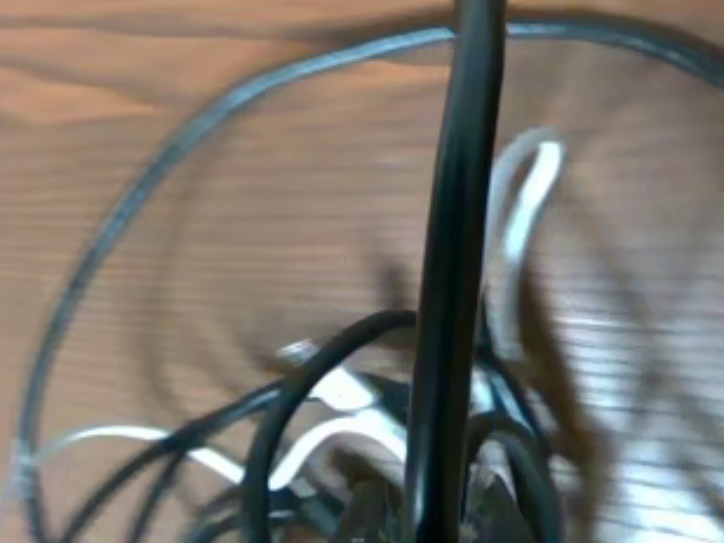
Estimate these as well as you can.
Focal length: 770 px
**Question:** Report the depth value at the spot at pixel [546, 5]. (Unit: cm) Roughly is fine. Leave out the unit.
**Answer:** 17

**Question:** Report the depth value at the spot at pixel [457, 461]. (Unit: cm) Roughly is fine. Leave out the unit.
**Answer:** 8

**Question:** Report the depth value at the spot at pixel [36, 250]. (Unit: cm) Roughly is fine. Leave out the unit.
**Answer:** 27

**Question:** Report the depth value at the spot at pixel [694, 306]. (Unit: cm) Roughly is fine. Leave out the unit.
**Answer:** 16

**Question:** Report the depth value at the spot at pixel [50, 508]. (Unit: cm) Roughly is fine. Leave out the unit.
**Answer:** 29

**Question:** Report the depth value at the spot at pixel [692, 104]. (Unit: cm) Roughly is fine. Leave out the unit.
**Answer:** 15

